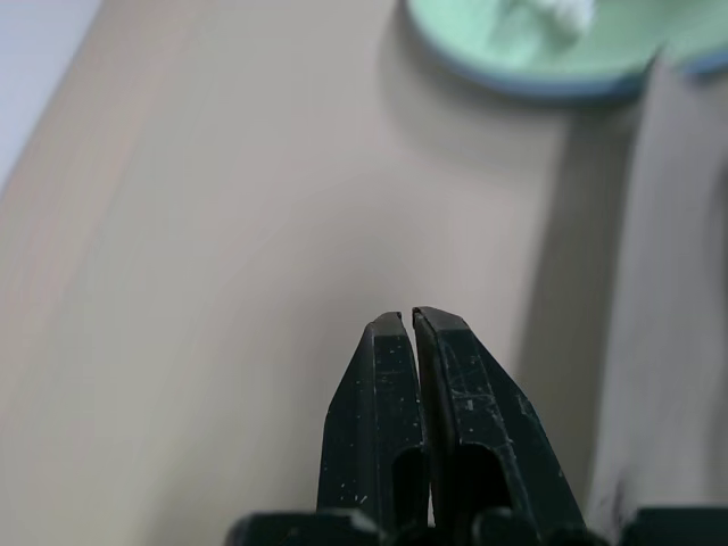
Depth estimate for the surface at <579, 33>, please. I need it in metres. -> Approximately 0.191 m
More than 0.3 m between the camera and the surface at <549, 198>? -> No
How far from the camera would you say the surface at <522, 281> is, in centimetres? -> Approximately 17.0 cm
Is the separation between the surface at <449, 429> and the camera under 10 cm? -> Yes
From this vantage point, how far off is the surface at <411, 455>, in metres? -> Approximately 0.061 m
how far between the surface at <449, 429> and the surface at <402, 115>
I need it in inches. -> Approximately 7.4 in
